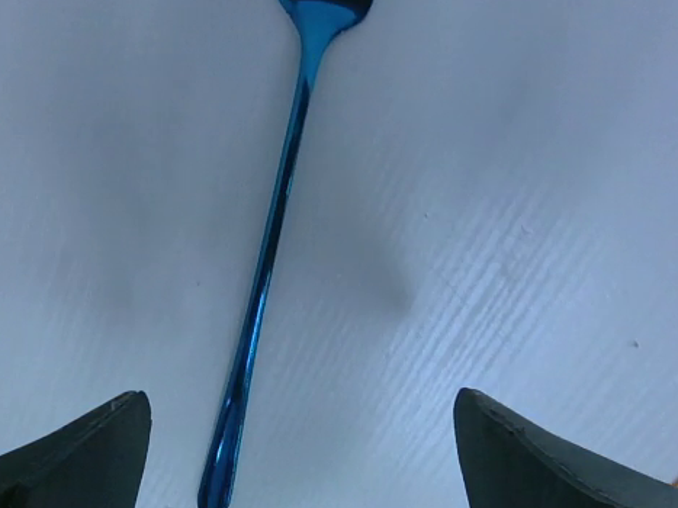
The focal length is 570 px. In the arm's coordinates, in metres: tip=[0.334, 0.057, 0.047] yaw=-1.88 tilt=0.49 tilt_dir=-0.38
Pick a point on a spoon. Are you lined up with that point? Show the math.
Spoon: at (323, 12)
Going straight down, the gripper lands at: (297, 354)
Error right in the picture ≈ 0.008 m
Error up in the picture ≈ 0.095 m
Picture right, in the arm's axes = (cos(yaw), sin(yaw)) = (cos(-1.88), sin(-1.88)) = (-0.304, -0.953)
Picture up, in the arm's axes = (-sin(yaw), cos(yaw)) = (0.953, -0.304)
Move = error right · picture right + error up · picture up = 0.008 · (-0.304, -0.953) + 0.095 · (0.953, -0.304) = (0.088, -0.037) m
Target = tip + move = (0.334, 0.057) + (0.088, -0.037) = (0.422, 0.020) m
Distance to move = √(0.088² + (-0.037)²) = 0.095 m
Lined up (within 0.02 m)? 0.095 ≥ 0.02, so no
